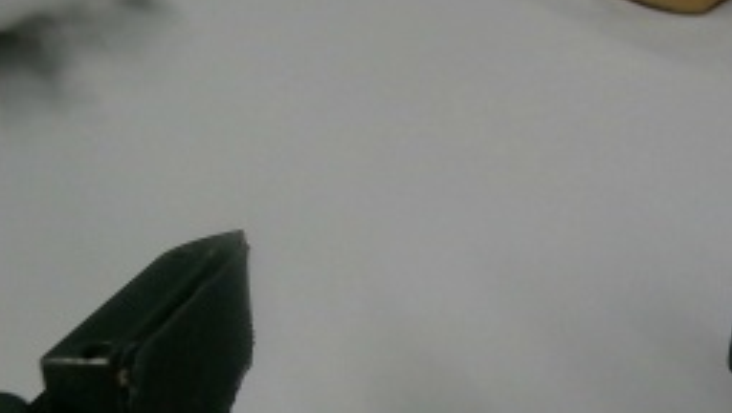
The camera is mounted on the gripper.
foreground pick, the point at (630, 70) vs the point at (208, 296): The point at (208, 296).
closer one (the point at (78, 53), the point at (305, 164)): The point at (305, 164).
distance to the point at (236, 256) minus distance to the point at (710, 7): -186 millimetres.
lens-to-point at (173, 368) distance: 74 millimetres.
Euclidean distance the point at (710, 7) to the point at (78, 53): 372 millimetres.
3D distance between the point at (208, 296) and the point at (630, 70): 233 millimetres.
